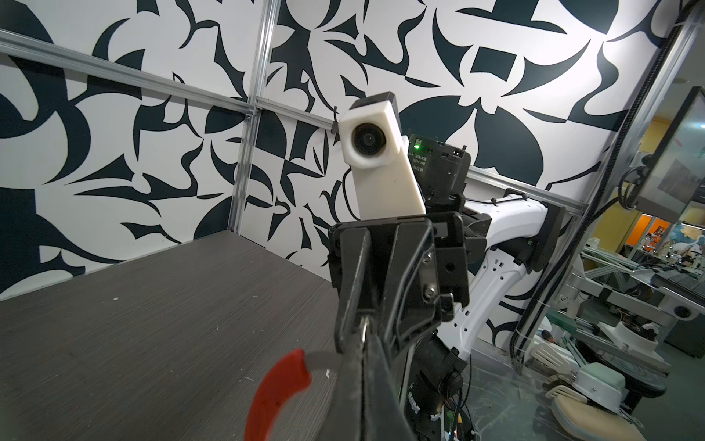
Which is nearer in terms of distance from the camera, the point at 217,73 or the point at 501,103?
the point at 501,103

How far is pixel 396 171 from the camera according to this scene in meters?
0.168

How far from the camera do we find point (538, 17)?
1.960ft

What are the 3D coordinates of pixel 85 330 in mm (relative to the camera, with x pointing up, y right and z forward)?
(-196, -487, 433)

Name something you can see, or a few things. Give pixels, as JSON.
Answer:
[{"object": "red sleeve", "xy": [276, 390]}]

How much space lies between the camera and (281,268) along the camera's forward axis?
78.4 cm

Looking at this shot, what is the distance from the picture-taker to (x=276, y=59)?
812mm

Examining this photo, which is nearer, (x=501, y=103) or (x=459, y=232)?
(x=459, y=232)

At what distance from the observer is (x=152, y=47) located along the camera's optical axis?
21.33 inches

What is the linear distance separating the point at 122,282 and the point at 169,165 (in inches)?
11.42

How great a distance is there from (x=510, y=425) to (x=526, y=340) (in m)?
0.247

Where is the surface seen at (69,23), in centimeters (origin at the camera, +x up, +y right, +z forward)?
(30.1, -50.5, 42.4)

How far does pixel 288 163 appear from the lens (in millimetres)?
859

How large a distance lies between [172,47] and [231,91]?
7.62 inches

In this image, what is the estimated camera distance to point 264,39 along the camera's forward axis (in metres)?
0.790

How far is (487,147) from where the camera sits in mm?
671

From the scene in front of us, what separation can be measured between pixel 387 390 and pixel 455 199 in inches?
7.91

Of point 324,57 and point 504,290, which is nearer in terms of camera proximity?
point 504,290
